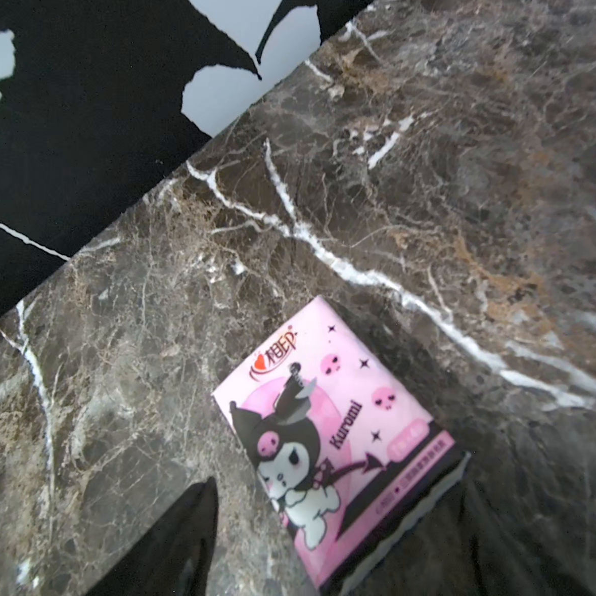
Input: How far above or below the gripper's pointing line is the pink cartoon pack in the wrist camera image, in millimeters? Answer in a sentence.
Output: It's 6 mm up.
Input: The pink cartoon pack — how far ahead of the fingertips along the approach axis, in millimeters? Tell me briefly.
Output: Estimated 5 mm.
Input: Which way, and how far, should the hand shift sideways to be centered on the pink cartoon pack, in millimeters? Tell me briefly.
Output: From here, 6 mm right.
